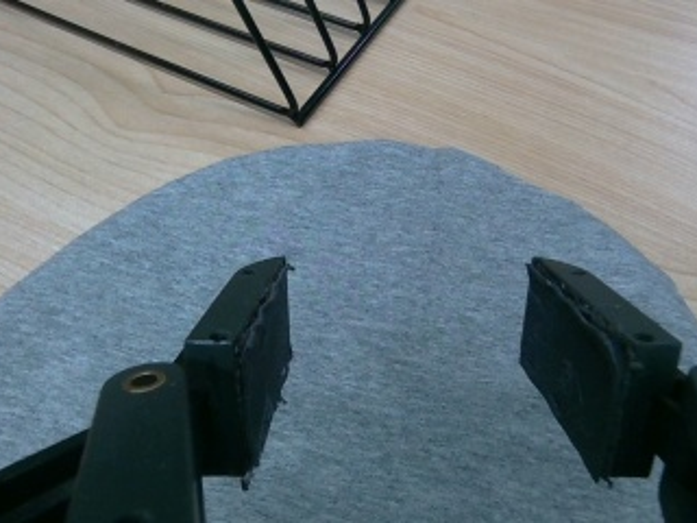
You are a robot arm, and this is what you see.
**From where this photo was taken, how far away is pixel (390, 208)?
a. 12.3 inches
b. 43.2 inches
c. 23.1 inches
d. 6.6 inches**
d

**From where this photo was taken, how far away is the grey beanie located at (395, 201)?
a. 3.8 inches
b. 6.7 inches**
b

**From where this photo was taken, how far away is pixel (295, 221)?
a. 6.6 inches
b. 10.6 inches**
a

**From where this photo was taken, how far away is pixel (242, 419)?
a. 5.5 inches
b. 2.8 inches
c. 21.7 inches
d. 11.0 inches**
b

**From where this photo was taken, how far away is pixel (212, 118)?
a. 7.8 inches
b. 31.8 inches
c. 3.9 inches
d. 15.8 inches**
a

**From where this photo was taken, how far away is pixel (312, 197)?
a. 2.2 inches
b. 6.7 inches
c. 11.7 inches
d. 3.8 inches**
b

